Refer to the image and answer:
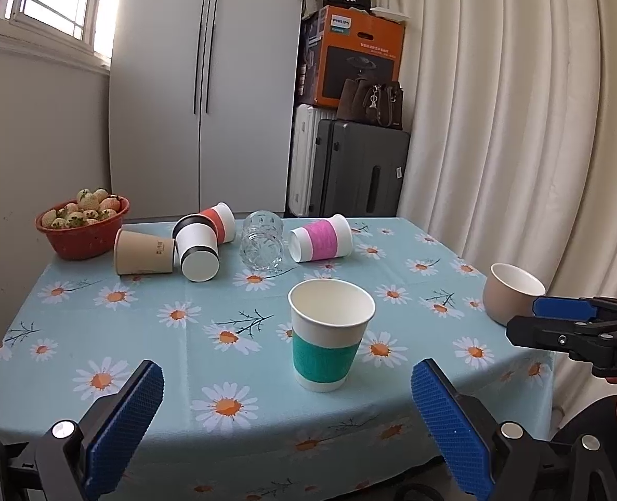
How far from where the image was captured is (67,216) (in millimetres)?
423

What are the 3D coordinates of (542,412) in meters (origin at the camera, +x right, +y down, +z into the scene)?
(0.385, 0.249, 0.366)

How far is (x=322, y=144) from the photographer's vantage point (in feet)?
4.860

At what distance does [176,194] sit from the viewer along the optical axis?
65.39 inches

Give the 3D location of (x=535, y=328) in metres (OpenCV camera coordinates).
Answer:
(0.129, 0.041, 0.144)

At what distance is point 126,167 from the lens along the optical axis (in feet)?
4.909

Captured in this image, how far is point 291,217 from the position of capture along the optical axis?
191.0 cm

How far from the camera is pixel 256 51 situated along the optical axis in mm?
1456

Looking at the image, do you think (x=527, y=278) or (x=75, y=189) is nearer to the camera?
(x=527, y=278)

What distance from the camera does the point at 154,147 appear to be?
1.508 metres

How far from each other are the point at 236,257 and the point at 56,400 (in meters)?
0.358

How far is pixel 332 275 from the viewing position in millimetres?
501

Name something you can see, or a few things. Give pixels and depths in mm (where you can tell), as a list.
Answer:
- black-and-white cup [197, 254]: 419 mm
- green-banded paper cup [331, 334]: 246 mm
- clear glass [262, 241]
- tan paper cup [143, 252]: 411 mm
- beige cup [510, 292]: 386 mm
- pink-banded cup [320, 245]: 512 mm

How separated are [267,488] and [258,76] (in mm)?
1735

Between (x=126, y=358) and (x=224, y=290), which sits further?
(x=224, y=290)

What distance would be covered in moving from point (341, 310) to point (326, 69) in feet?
4.612

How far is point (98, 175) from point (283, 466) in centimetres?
160.6

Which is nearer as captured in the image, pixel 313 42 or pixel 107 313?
pixel 107 313
